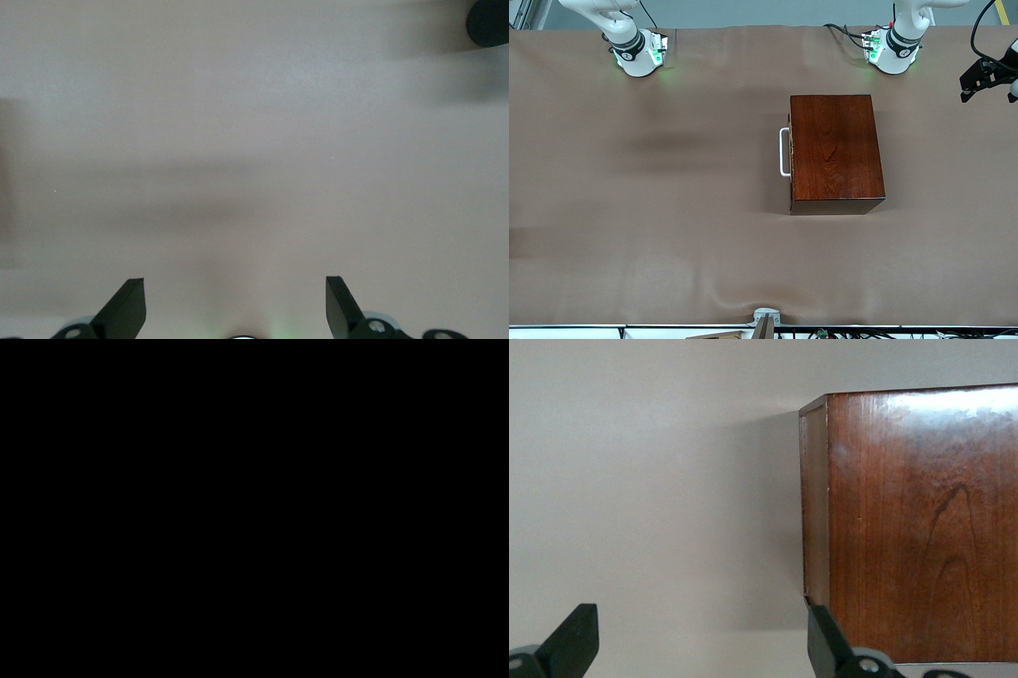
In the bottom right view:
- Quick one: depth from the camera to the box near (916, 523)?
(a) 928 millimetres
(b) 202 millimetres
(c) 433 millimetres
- (c) 433 millimetres
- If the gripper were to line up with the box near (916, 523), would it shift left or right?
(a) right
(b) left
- (a) right
